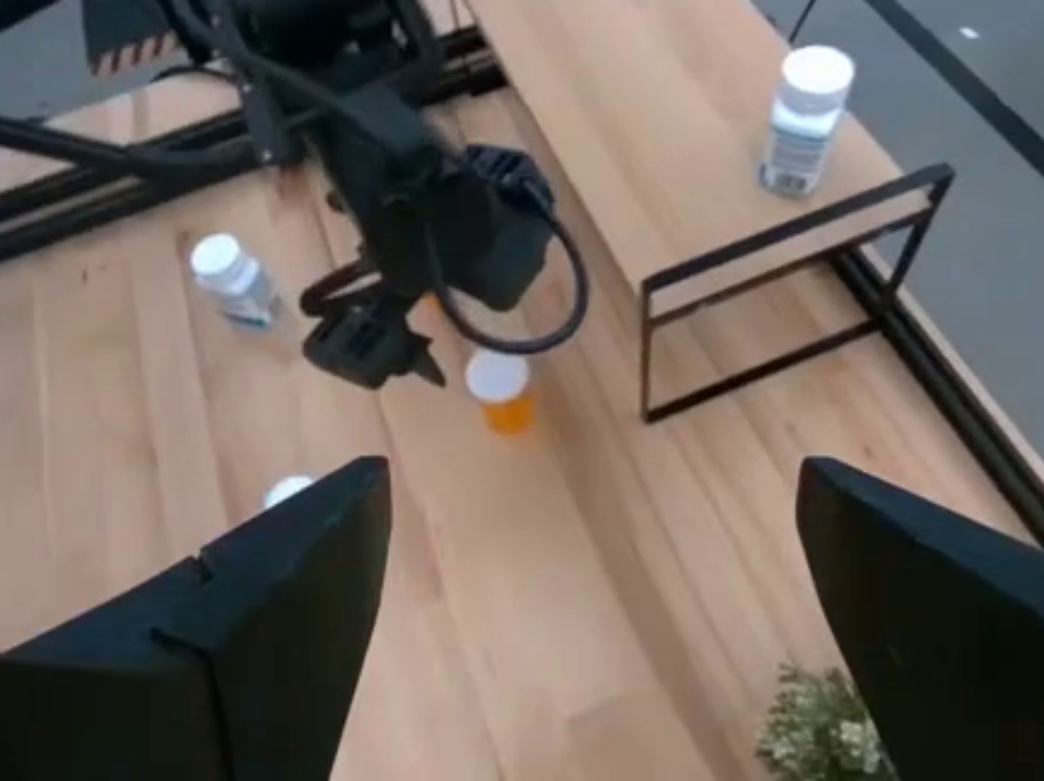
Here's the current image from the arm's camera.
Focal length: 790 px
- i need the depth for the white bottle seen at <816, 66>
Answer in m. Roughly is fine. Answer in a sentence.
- The white bottle seen at <816, 66> sits 0.45 meters from the camera.
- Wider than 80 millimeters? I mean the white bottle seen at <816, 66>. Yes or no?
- no
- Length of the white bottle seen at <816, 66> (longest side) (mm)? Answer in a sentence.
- Physically, the white bottle seen at <816, 66> is about 88 millimeters in length.
